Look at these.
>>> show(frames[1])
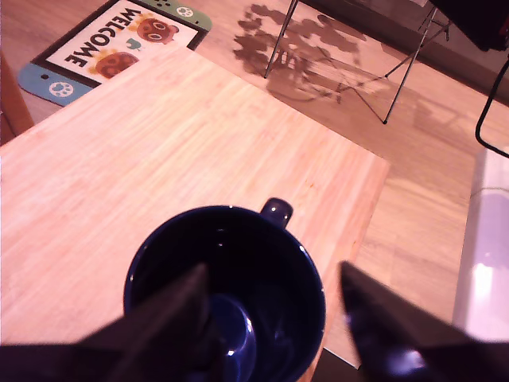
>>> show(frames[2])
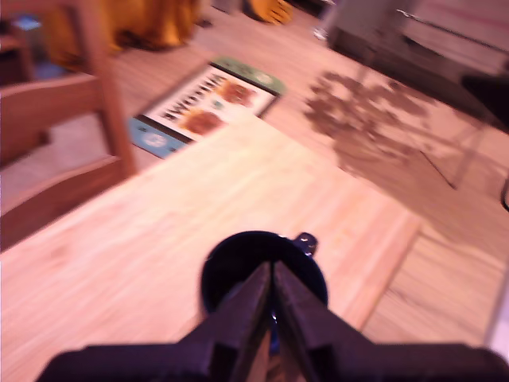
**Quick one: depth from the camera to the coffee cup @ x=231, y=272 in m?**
0.26 metres.

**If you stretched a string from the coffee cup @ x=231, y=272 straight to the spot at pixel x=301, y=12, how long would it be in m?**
2.78 metres.

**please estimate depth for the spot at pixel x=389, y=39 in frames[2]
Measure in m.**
2.09 metres.

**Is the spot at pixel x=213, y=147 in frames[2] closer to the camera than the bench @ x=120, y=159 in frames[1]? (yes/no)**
No.

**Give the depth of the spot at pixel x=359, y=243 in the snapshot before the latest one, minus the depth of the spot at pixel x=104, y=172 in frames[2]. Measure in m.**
-0.26 metres.

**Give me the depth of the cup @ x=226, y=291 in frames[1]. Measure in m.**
0.22 metres.

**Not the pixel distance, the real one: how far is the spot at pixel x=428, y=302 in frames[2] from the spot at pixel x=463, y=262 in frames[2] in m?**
0.27 metres.

